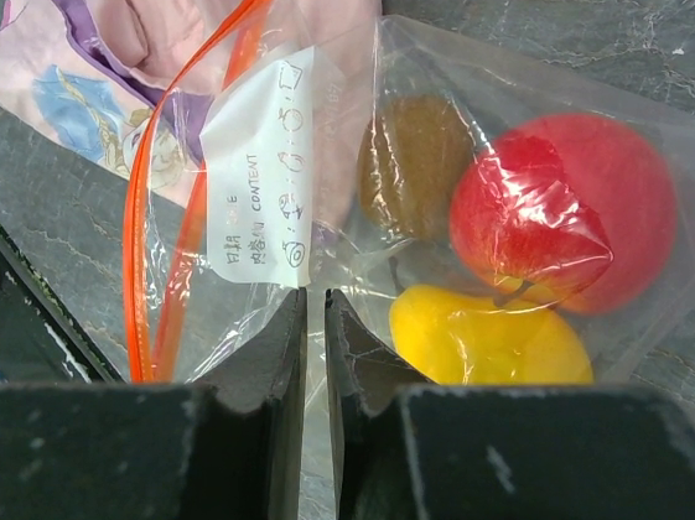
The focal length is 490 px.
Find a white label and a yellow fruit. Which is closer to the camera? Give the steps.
White label: pixel (255, 139), depth ~ 20.0 cm
Yellow fruit: pixel (460, 338), depth ~ 17.9 cm
Compare the depths: 17.9 < 20.0
Closer: yellow fruit
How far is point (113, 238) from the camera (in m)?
0.352
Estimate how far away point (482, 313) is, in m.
0.176
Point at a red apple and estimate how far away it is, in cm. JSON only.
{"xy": [564, 207], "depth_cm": 15.5}
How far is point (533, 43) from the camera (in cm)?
24.9
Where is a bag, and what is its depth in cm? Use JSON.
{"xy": [528, 232], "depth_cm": 16.1}
